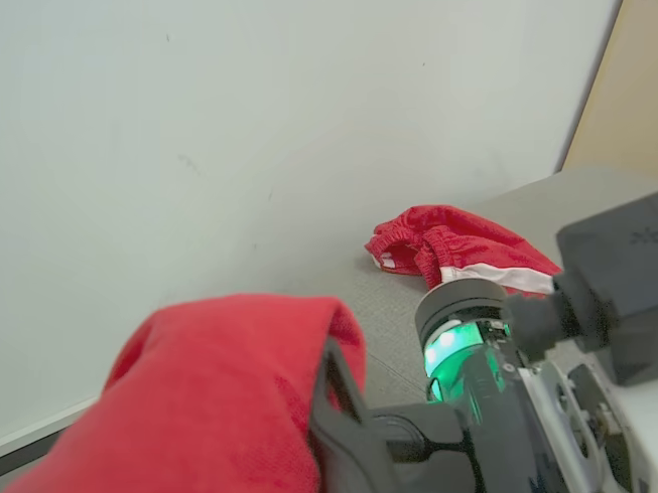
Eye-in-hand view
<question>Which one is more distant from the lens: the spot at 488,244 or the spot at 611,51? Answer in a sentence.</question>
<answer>The spot at 611,51 is farther.</answer>
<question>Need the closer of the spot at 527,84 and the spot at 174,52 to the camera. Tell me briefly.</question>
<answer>Looks like the spot at 174,52.</answer>
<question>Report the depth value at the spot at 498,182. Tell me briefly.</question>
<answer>149.5 centimetres.</answer>
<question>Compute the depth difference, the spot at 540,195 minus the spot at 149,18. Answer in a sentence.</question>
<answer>The spot at 540,195 sits 34.0 centimetres further back.</answer>
